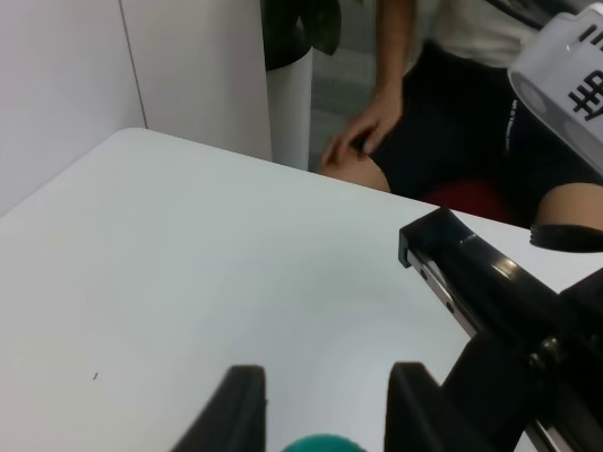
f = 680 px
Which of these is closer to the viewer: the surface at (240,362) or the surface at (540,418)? The surface at (540,418)
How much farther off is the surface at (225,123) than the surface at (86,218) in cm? 40.7 centimeters
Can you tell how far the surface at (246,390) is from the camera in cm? 10.7 centimeters
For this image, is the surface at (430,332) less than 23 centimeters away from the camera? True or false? False
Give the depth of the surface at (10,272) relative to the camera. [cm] 63.0 centimeters
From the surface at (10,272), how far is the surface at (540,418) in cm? 54.6 centimeters
